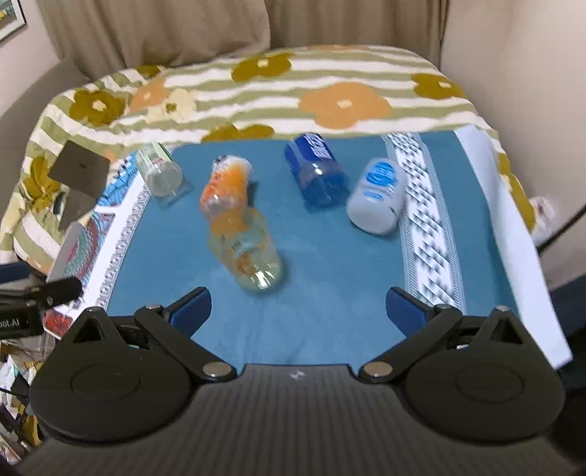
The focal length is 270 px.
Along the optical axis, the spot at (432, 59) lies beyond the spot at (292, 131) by thirty-one centimetres.
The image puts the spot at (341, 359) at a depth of twenty-six centimetres.
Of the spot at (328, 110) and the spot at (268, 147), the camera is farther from the spot at (328, 110).
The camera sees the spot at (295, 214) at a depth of thirty-six centimetres.
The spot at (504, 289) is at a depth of twenty-five centimetres.
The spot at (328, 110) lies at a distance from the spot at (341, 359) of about seventy-four centimetres.
